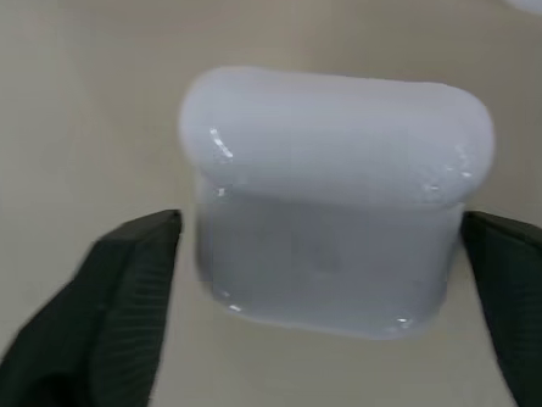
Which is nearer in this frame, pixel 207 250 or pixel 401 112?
pixel 401 112

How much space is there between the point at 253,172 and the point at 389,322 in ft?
0.128

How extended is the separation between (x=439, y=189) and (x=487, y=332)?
3.2 cm

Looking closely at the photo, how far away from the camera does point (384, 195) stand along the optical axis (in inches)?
3.01

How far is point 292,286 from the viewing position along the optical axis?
92 millimetres

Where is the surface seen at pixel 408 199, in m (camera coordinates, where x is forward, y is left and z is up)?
(0.076, -0.022, 0.001)

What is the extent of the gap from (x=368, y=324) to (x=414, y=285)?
0.039ft

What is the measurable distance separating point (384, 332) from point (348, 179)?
34 millimetres

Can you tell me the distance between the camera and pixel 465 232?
96 mm

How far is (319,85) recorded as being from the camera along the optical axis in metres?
0.078

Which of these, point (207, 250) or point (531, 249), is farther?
point (207, 250)

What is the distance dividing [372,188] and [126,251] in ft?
0.131

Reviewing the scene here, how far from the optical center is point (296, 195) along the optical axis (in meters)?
0.082

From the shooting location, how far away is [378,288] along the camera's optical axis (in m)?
0.089

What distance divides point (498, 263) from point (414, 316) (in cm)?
1.8

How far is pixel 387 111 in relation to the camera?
0.074m

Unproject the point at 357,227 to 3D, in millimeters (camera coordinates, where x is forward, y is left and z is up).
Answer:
(85, -15, -4)

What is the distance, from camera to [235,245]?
0.092m

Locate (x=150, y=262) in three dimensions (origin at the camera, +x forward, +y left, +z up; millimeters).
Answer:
(82, 20, -10)

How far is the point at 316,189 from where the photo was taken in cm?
7.9
